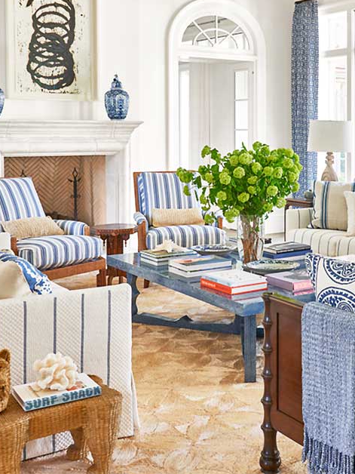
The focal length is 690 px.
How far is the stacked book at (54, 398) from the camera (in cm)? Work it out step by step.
Endpoints: (15, 400), (98, 383)
Actual size ≈ 27.5 cm
Size in the image = √((98 - 15)² + (400 - 383)²) = 85 px
Distance = focal length · actual size / size in the image = 690 · 27.5 / 85 = 223.2 cm
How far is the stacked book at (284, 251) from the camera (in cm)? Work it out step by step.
Endpoints: (262, 252), (311, 249)
Actual size ≈ 30.4 cm
Size in the image = √((311 - 262)² + (252 - 249)²) = 49 px
Distance = focal length · actual size / size in the image = 690 · 30.4 / 49 = 428.1 cm
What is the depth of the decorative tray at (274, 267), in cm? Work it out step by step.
Endpoints: (246, 271), (296, 261)
Actual size ≈ 28.7 cm
Size in the image = √((296 - 246)² + (271 - 261)²) = 51 px
Distance = focal length · actual size / size in the image = 690 · 28.7 / 51 = 388.3 cm
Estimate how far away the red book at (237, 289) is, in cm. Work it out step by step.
Endpoints: (200, 286), (267, 289)
Actual size ≈ 33.4 cm
Size in the image = √((267 - 200)² + (289 - 286)²) = 67 px
Distance = focal length · actual size / size in the image = 690 · 33.4 / 67 = 344.0 cm
